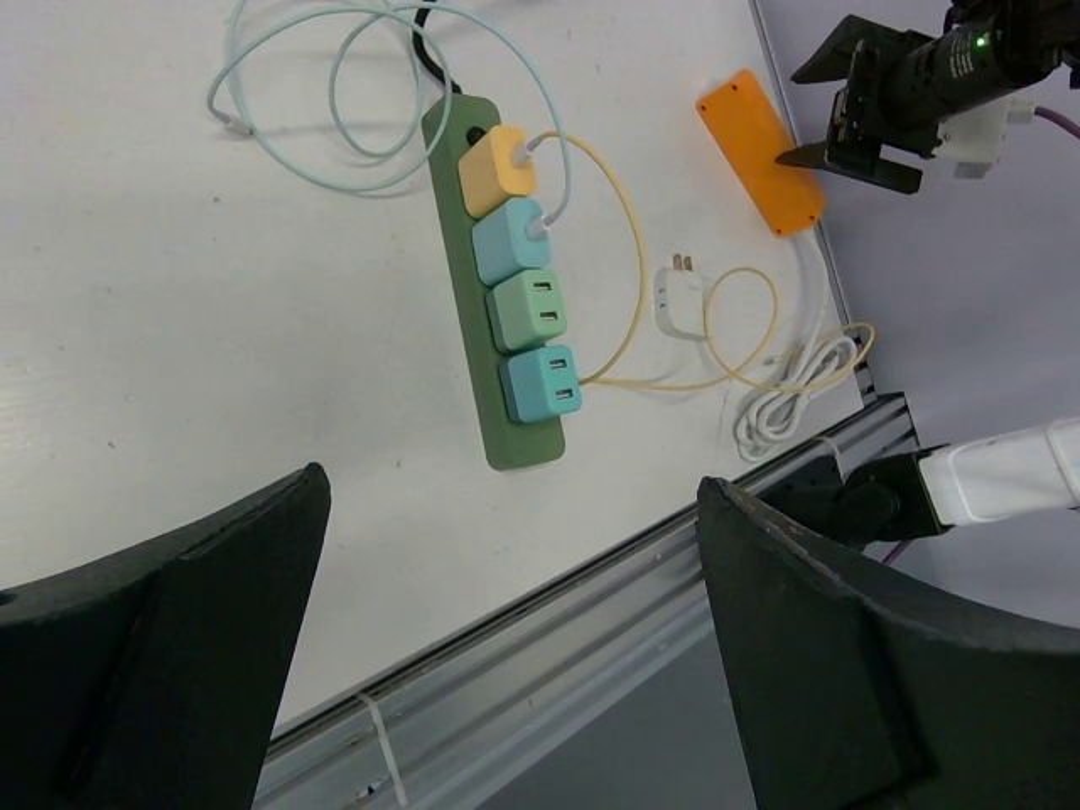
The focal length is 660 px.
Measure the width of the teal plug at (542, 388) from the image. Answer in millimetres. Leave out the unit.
46

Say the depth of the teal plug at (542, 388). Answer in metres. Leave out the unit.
0.382

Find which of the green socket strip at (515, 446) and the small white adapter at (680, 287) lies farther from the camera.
small white adapter

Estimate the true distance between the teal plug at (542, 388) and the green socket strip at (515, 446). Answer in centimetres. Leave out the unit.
5.4

